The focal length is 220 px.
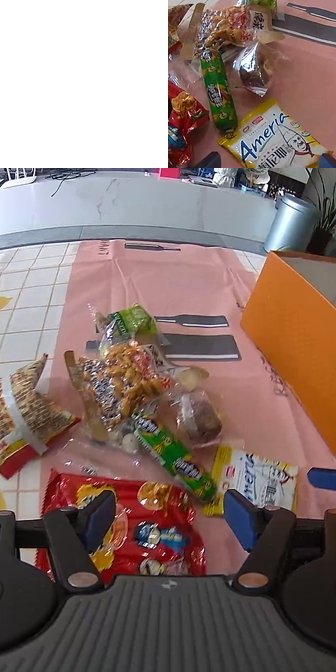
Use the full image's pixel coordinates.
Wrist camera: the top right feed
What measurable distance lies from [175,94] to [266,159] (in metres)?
0.108

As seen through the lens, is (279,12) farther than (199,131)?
Yes

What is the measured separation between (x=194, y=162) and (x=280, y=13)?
9.19 inches

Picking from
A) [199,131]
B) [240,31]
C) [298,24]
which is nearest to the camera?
[199,131]

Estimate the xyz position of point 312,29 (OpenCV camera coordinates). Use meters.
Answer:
(0.079, -0.074, 0.286)

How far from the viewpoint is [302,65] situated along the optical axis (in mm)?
247

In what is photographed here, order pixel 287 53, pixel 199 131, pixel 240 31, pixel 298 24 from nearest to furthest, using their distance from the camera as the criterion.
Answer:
pixel 199 131 → pixel 240 31 → pixel 287 53 → pixel 298 24

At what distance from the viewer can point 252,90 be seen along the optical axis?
211 mm

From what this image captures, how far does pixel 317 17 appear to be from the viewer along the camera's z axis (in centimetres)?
30.2

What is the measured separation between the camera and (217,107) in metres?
0.196

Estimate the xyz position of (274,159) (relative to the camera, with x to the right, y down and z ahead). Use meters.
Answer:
(0.018, 0.061, 0.173)

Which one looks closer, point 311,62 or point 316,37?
point 311,62

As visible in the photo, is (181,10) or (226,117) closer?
(226,117)

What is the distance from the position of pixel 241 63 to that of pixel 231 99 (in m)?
0.036

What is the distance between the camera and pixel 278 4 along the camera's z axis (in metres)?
0.327

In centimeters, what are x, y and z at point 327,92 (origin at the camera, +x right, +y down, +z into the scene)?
(7.8, 0.8, 22.2)

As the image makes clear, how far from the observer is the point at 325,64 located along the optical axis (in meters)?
0.245

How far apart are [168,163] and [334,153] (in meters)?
0.147

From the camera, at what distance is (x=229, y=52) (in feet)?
0.810

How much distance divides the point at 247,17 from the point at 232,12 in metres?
0.019

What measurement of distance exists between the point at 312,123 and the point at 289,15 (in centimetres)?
17.4

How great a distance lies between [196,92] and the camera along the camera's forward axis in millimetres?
236

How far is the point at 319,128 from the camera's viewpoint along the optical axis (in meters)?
0.198
